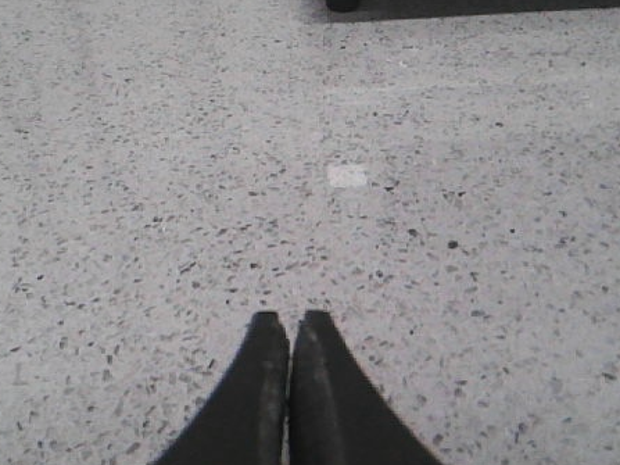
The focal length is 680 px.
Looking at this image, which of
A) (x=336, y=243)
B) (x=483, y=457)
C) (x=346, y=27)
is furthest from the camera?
(x=346, y=27)

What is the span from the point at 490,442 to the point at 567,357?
0.103ft

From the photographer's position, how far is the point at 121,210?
220mm

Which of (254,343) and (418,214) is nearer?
(254,343)

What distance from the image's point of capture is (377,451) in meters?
0.08

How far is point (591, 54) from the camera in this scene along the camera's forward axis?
28.5 cm

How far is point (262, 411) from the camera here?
0.272 feet

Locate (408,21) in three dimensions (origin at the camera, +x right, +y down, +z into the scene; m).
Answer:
(0.048, -0.101, 0.323)

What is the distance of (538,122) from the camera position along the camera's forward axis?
0.25m

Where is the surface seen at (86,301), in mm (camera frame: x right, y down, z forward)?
(-61, 19, 189)

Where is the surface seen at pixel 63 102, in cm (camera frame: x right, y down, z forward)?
(-10.2, -5.4, 27.8)

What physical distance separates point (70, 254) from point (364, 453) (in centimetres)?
15.2

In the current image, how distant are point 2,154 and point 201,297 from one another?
11.2 centimetres

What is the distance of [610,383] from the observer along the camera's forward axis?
0.536 feet

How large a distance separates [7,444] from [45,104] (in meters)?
0.16

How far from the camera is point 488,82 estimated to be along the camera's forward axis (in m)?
0.27

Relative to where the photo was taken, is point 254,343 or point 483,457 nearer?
point 254,343

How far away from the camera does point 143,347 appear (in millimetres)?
177

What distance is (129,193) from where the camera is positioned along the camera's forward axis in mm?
227

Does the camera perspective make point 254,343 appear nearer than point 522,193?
Yes

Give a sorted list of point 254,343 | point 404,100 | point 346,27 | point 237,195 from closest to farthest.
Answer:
1. point 254,343
2. point 237,195
3. point 404,100
4. point 346,27

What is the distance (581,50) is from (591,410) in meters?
0.18

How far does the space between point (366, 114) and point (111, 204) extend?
0.10 m
